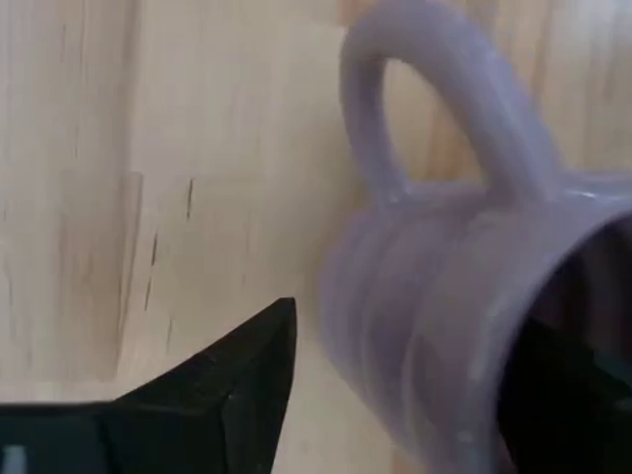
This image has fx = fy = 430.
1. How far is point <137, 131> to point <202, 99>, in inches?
1.0 inches
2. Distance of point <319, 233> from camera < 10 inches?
yes
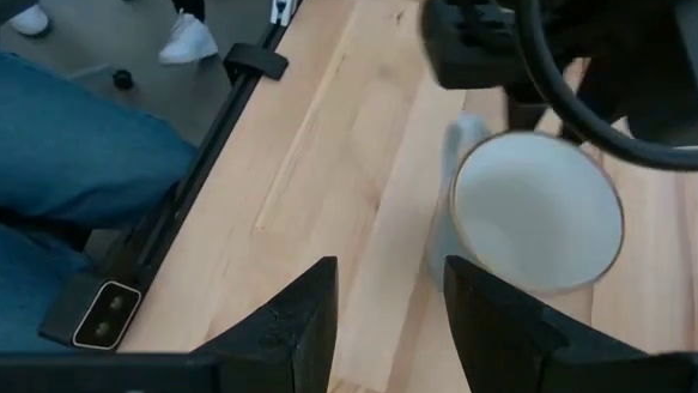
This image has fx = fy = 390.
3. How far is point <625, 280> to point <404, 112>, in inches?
9.4 inches
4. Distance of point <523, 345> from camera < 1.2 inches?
no
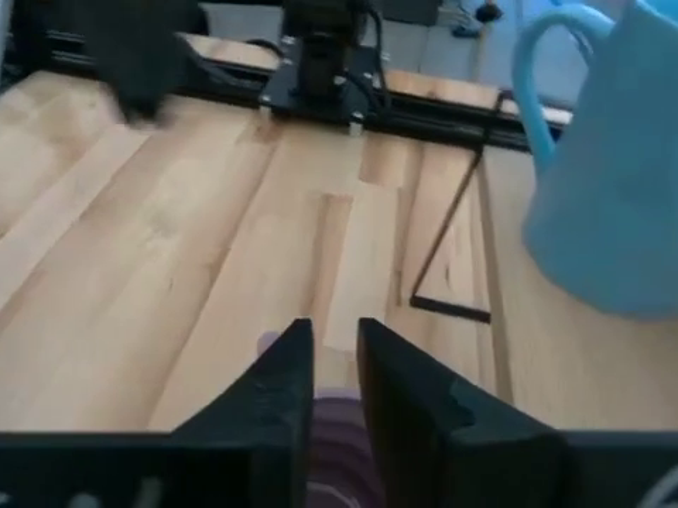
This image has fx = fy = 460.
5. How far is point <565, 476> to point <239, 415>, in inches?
1.5 inches
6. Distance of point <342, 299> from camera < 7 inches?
no
